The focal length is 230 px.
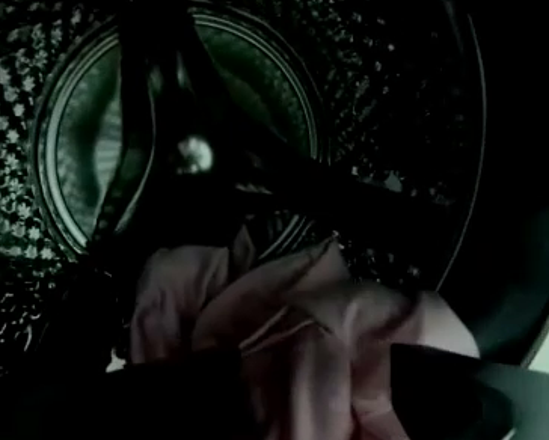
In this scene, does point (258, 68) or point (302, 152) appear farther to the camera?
point (302, 152)

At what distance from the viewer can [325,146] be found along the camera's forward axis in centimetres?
45.8

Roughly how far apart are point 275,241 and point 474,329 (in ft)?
1.351

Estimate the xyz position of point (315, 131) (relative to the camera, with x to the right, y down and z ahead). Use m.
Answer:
(0.082, -0.186, 0.458)

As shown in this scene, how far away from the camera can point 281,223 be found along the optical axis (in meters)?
0.496

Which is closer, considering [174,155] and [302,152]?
[174,155]

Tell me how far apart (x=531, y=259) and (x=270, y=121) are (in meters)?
0.428

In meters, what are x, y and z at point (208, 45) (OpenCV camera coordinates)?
(-0.125, -0.301, 0.352)

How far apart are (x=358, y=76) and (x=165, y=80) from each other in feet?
0.987

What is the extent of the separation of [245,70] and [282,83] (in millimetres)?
76

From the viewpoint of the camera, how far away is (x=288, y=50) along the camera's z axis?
0.373 meters

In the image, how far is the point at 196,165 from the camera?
42.5cm

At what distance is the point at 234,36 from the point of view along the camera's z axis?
354 millimetres

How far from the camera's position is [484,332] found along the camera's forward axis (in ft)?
0.344

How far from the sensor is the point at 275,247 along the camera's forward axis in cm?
49.9

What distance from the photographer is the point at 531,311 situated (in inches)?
3.15

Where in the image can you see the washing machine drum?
(27, 128)
